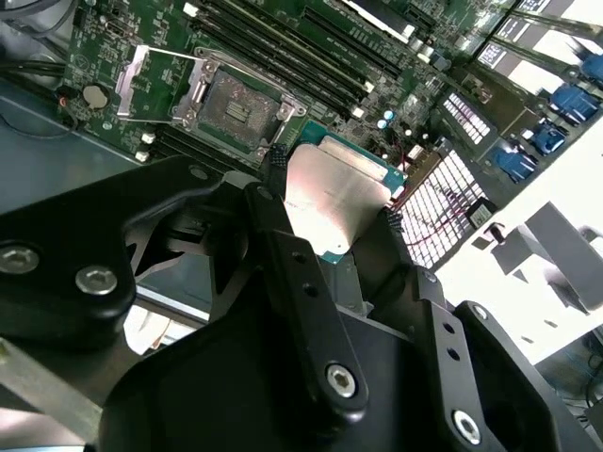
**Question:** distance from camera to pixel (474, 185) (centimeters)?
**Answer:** 25.1 centimeters

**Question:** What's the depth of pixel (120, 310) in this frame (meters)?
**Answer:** 0.062 meters

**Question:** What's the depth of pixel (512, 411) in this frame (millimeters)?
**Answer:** 86 millimeters

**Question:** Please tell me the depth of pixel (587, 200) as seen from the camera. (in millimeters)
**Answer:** 376 millimeters

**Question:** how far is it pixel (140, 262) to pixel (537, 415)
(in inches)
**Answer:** 3.9 inches

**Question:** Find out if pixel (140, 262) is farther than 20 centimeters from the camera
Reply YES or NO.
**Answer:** NO

